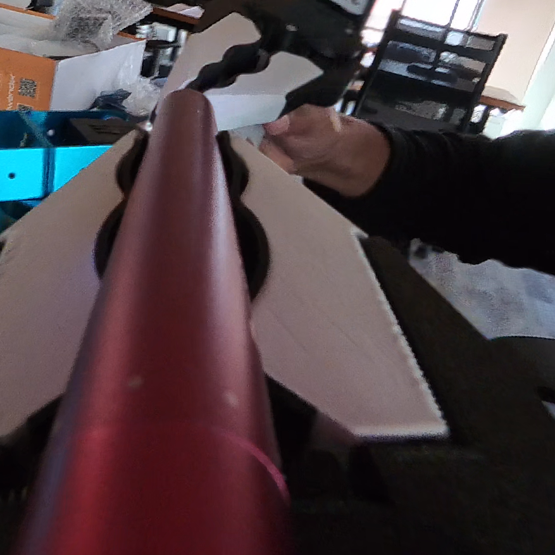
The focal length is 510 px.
Checking pixel (417,23) against pixel (56,151), the one with less depth is pixel (56,151).
Checking pixel (61,438) against pixel (259,183), the one with less depth is pixel (61,438).
Checking pixel (273,172) against pixel (143,14), the one with less depth is pixel (273,172).
The distance from the camera to pixel (462,97) comes out to 83.3 in.
The distance of pixel (259,183) from pixel (273,172) is about 0.2 in.
